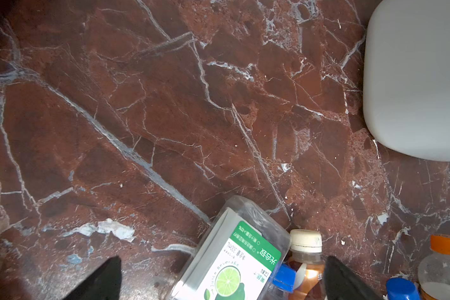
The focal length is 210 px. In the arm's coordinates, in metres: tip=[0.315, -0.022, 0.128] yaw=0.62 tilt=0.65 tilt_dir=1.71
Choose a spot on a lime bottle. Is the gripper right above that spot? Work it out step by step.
Lime bottle: at (228, 282)
Where the gripper would land: (178, 218)
Offset right in the image ≈ 0.035 m
Offset up in the image ≈ -0.045 m
Image right, in the arm's axes = (cos(yaw), sin(yaw)) = (cos(0.62), sin(0.62)) = (0.814, 0.581)
Image up, in the arm's axes = (-sin(yaw), cos(yaw)) = (-0.581, 0.814)
Move = offset right × image right + offset up × image up = 0.035 × (0.814, 0.581) + (-0.045) × (-0.581, 0.814) = (0.055, -0.016) m
Goal = tip + move = (0.315, -0.022) + (0.055, -0.016) = (0.370, -0.038) m
Distance to move = √(0.055² + (-0.016)²) = 0.057 m
Lined up (within 0.02 m)? 0.057 ≥ 0.02, so no
